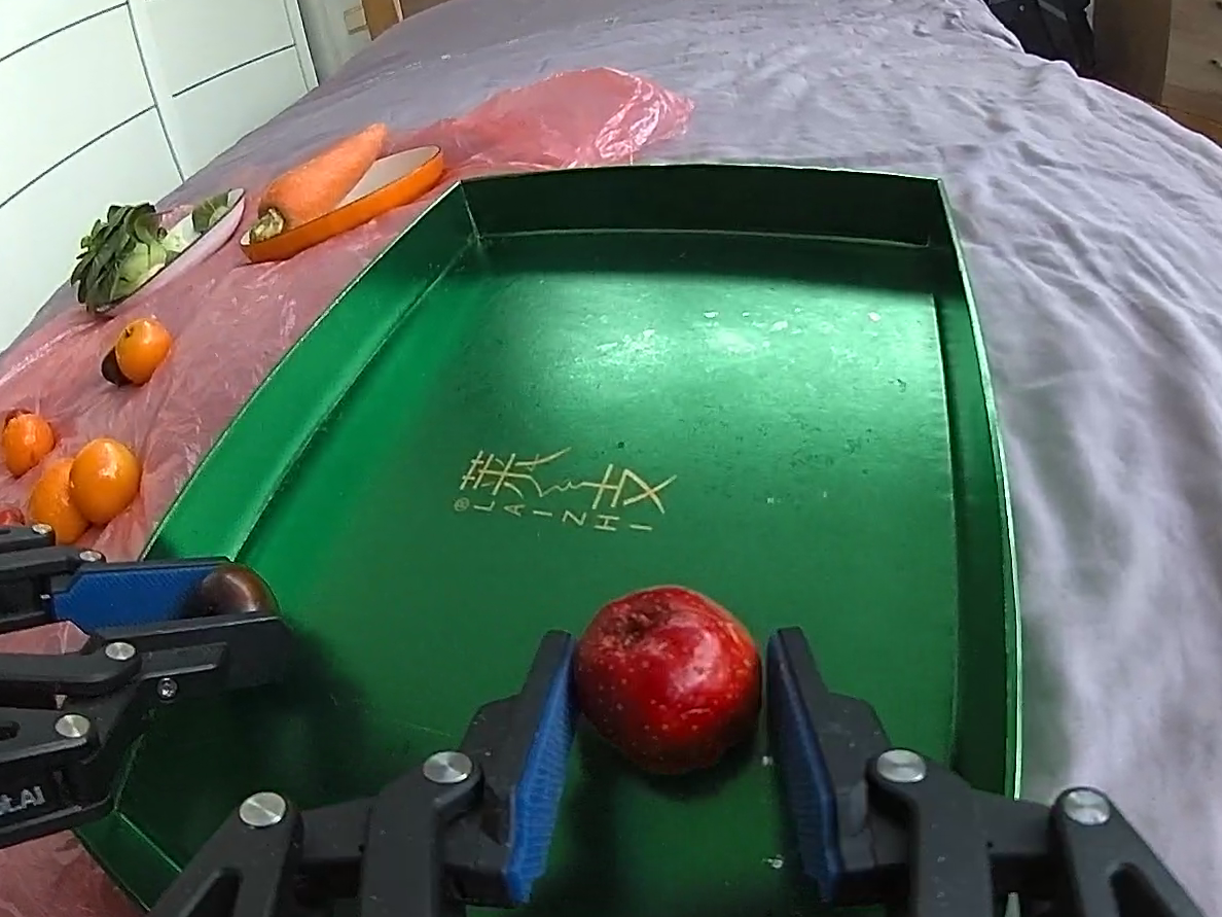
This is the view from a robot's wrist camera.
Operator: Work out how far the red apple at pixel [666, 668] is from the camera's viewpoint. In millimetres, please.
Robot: 100
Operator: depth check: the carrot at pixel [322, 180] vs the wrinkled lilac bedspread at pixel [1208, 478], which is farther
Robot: carrot
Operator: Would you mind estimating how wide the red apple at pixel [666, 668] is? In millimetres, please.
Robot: 33
